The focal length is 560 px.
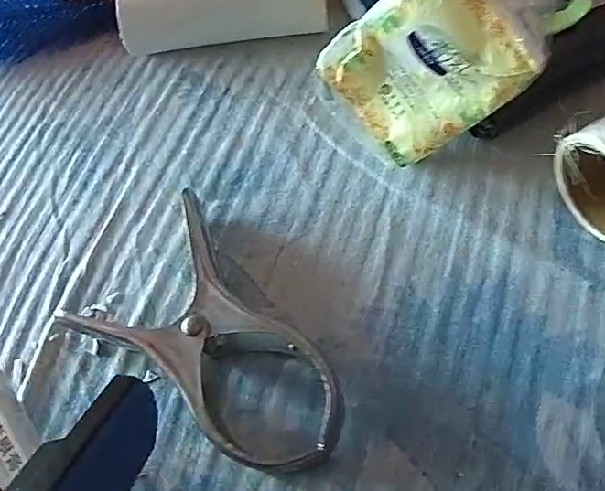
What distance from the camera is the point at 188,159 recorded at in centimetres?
24.3

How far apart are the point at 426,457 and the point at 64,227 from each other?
0.575ft

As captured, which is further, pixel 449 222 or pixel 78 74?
pixel 78 74

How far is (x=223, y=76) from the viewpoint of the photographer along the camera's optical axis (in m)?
0.266

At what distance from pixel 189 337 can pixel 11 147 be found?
162 mm

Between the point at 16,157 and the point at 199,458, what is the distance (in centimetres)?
17.6

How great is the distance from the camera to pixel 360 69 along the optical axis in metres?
0.208

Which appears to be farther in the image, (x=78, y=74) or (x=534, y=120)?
(x=78, y=74)

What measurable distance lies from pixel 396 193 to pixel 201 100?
0.345 feet

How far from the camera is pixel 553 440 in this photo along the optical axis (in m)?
0.169

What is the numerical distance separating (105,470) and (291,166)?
16.2 centimetres

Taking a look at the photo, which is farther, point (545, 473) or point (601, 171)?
point (601, 171)

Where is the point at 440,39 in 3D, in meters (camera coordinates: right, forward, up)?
(0.048, 0.186, 0.073)

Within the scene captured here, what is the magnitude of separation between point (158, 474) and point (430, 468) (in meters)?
0.093

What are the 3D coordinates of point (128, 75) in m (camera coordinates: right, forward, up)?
(-0.092, 0.275, 0.087)

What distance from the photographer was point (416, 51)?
19.3cm

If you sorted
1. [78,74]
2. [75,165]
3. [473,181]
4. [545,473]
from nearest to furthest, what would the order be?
[545,473], [473,181], [75,165], [78,74]

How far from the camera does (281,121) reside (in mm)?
248

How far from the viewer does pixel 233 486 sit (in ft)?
0.580

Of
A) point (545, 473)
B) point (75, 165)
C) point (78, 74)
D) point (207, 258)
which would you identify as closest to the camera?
point (545, 473)

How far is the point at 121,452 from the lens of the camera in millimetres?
102

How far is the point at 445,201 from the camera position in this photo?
218mm

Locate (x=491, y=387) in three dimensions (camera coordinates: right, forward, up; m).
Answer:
(0.064, 0.182, -0.050)
